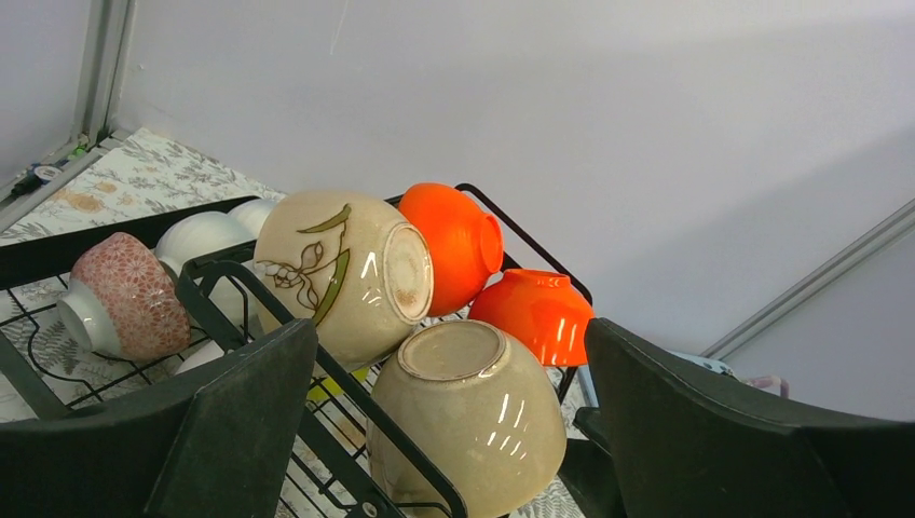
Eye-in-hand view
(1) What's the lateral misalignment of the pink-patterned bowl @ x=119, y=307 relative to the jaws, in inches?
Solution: About 10.1 inches to the left, I think.
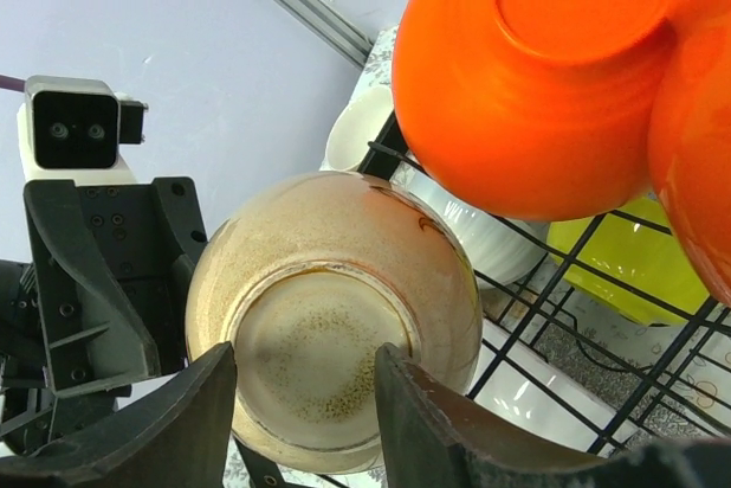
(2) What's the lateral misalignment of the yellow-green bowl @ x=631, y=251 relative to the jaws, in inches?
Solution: About 6.9 inches to the right, I think.
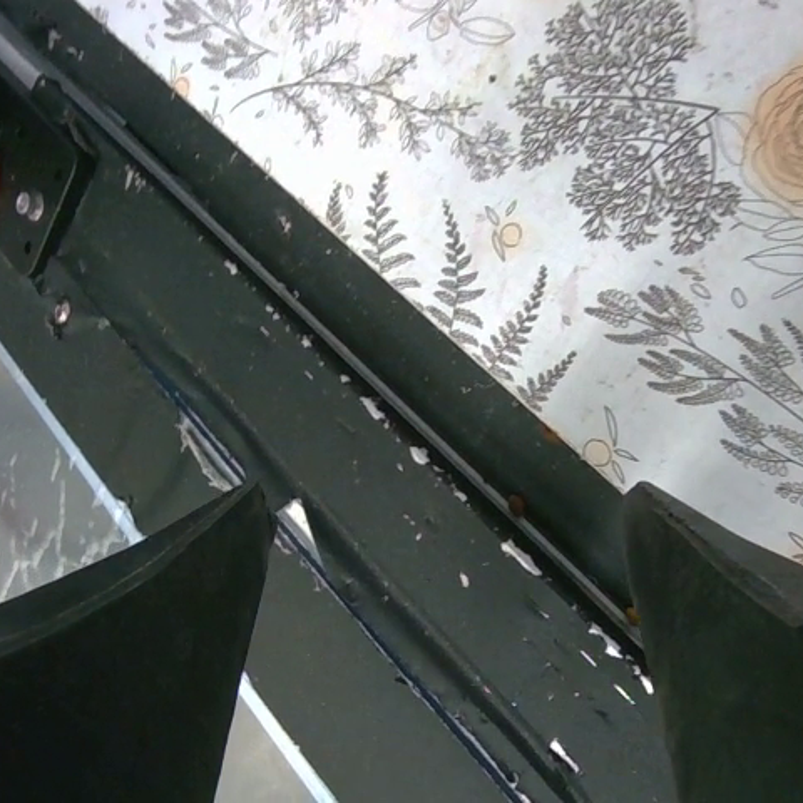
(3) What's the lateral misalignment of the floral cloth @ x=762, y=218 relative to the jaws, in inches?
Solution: About 3.3 inches to the right, I think.
